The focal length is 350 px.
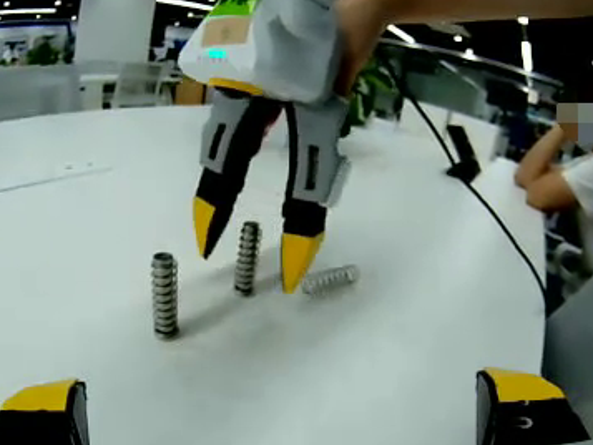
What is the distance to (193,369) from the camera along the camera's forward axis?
7.50 inches

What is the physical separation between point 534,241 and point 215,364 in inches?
21.75

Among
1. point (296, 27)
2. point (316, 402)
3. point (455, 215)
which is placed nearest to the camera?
point (296, 27)

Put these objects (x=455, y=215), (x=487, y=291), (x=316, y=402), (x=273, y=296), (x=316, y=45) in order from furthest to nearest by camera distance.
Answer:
(x=455, y=215) > (x=487, y=291) > (x=273, y=296) > (x=316, y=402) > (x=316, y=45)

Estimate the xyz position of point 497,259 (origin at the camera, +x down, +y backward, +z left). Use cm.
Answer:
(4.9, -40.8, -26.4)

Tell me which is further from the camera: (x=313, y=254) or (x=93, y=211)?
(x=93, y=211)

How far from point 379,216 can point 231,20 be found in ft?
1.228

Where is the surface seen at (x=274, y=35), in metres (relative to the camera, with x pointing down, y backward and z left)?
(-0.085, -0.145, 0.009)

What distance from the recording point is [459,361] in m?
0.230

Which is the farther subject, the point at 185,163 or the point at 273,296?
the point at 185,163

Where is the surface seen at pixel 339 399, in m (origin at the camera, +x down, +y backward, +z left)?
(0.104, -0.189, -0.027)

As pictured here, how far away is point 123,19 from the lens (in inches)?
168.34

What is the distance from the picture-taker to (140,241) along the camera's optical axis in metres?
0.310

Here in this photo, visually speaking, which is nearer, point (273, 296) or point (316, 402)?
point (316, 402)

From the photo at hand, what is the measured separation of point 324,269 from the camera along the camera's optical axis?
326 millimetres

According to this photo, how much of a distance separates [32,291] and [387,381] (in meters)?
0.265

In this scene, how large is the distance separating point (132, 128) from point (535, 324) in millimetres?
850

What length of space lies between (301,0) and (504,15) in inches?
7.64

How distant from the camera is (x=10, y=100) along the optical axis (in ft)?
3.010

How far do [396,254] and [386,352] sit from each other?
6.37 inches

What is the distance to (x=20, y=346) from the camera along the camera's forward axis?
6.40 inches

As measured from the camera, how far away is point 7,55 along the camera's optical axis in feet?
13.459

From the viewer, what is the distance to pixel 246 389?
0.185m
